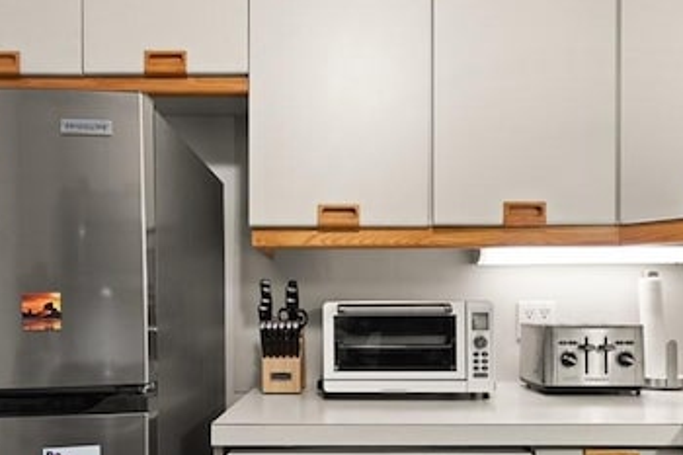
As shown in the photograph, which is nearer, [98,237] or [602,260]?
[98,237]

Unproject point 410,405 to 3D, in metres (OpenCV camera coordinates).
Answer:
(0.17, 0.45, 1.66)

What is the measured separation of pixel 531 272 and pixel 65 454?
4.99 ft

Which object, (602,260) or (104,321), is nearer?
(104,321)

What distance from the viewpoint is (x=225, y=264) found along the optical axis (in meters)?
2.14

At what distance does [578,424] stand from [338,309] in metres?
0.70

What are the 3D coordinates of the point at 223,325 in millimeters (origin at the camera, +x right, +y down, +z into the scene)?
(-365, 303, 2058)

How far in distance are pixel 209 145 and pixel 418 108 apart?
2.33ft

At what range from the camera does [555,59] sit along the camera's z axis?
6.13 ft

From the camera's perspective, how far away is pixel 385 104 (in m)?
1.86

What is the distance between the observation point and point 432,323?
1819mm

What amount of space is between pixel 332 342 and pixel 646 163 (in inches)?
37.4

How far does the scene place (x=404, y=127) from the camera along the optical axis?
6.09 feet

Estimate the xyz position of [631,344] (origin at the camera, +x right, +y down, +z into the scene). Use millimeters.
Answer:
(781, 319, 1818)

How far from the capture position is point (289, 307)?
200cm

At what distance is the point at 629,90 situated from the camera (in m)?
1.85

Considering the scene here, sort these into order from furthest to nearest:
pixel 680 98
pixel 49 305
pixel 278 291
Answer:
pixel 278 291 > pixel 680 98 > pixel 49 305

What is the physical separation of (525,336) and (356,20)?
103 cm

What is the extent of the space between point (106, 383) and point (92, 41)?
1054 millimetres

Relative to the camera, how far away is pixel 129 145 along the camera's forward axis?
3.99 ft

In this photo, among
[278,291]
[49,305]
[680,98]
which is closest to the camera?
[49,305]

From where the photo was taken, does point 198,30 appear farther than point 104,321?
Yes

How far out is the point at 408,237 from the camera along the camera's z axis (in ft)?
6.05
